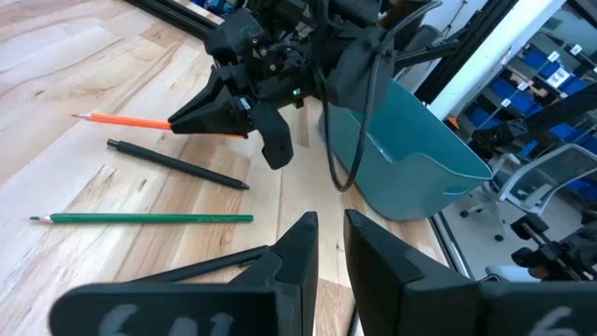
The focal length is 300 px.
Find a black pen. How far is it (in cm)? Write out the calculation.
Location: (125, 147)
Endpoints: (107, 141), (248, 188)
Size in the image = sqrt((248 - 107)**2 + (188 - 141)**2) = 149 px
Real size ~ 14.6 cm
Depth = focal length * real size / size in the image = 300 * 14.6 / 149 = 29.4 cm
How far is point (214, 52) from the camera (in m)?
0.352
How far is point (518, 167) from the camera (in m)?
2.800
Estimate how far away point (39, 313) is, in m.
0.179
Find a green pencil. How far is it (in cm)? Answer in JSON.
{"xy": [57, 218], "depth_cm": 21.8}
